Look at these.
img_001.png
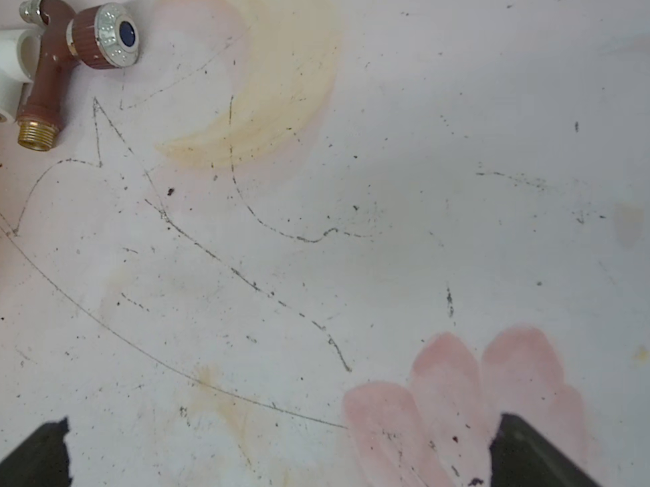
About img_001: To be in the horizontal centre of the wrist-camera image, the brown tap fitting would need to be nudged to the right.
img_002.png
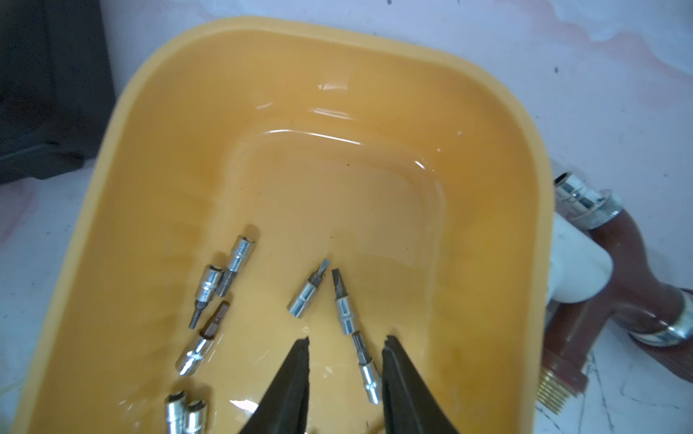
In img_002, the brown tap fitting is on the right.
